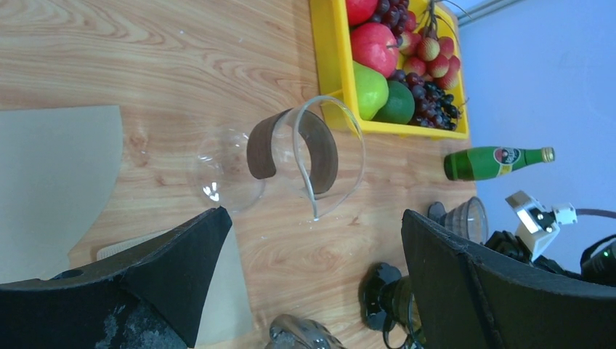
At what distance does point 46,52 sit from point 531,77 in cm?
92.4

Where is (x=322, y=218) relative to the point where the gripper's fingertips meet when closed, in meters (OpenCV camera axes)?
(0.013, 0.034, 0.244)

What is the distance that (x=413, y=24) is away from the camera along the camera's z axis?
542 millimetres

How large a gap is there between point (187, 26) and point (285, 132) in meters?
0.170

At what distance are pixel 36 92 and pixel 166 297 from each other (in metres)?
0.208

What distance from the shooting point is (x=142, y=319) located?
0.258ft

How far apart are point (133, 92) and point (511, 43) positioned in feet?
2.942

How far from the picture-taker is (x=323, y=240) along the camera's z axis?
38.9 cm

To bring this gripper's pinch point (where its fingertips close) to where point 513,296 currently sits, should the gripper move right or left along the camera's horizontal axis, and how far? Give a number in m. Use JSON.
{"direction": "right", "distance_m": 0.044}

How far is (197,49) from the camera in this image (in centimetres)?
29.8

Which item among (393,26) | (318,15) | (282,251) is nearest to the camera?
(282,251)

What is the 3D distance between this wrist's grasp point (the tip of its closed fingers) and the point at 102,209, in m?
0.174

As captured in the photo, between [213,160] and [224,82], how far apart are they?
8.1 cm

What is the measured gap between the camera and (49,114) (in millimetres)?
213

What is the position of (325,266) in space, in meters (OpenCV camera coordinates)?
(0.015, 0.109, 0.386)

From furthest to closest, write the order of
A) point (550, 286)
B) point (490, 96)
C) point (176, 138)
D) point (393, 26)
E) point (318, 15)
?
point (490, 96) → point (393, 26) → point (318, 15) → point (176, 138) → point (550, 286)

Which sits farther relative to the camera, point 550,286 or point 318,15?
point 318,15

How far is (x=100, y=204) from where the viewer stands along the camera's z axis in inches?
9.02

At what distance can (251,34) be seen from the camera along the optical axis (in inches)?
13.55

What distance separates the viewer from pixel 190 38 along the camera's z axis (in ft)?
0.963

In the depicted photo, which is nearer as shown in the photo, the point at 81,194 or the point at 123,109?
the point at 81,194

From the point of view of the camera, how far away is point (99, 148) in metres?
0.232

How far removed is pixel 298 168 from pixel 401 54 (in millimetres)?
469

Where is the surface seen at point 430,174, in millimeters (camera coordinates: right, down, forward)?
(230, -5, 619)

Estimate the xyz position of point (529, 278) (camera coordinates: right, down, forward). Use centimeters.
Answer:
(5.1, 2.4, 7.3)

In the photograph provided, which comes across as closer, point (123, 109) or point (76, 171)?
point (76, 171)

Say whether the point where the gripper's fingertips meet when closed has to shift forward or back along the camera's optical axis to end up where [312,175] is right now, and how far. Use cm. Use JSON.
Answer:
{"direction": "forward", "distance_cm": 11.4}
